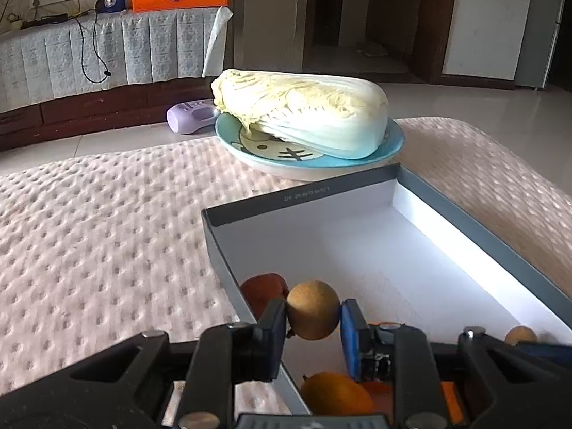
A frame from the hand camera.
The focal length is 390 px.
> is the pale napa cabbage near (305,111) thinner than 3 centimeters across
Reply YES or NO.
NO.
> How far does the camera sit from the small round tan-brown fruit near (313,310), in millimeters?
145 millimeters.
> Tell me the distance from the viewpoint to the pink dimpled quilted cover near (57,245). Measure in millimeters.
268 millimeters.
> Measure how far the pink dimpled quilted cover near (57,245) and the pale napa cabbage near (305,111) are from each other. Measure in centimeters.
26.3 centimeters.
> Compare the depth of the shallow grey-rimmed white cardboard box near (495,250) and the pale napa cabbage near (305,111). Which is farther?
The pale napa cabbage.
